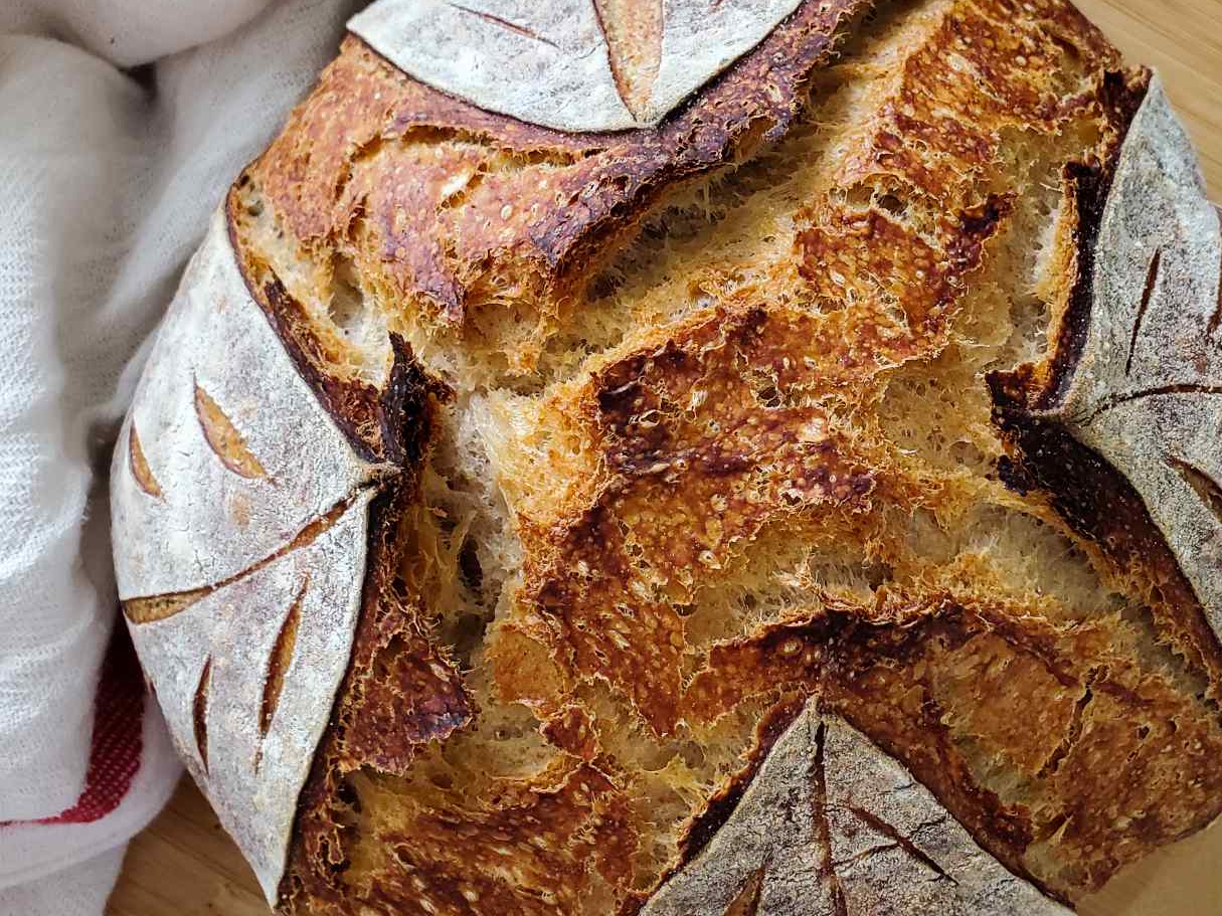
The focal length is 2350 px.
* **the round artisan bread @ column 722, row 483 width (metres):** 0.205
